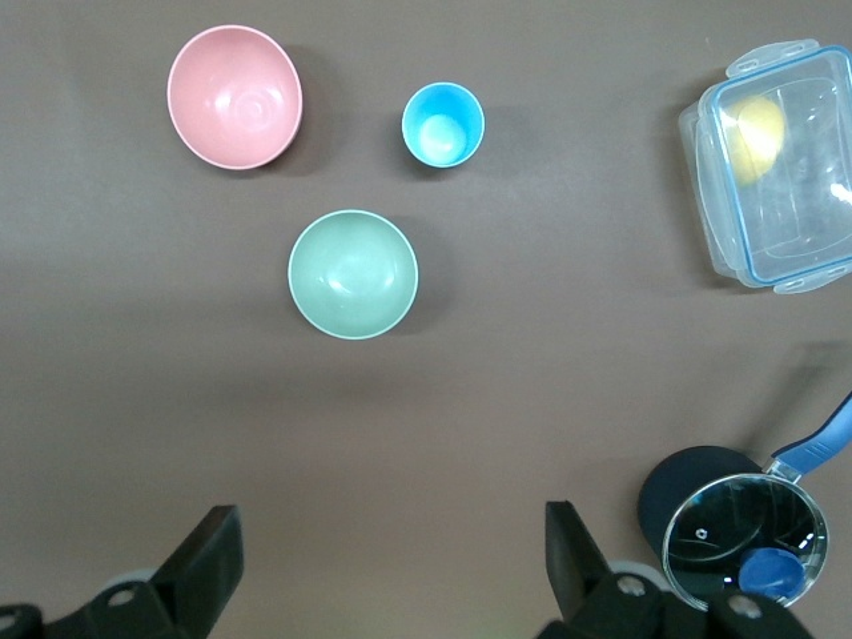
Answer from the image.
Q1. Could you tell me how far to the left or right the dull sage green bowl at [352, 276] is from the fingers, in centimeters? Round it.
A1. 7cm to the left

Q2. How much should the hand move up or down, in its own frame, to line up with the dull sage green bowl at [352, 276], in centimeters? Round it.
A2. 6cm up

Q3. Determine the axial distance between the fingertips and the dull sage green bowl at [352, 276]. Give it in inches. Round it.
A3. 17in

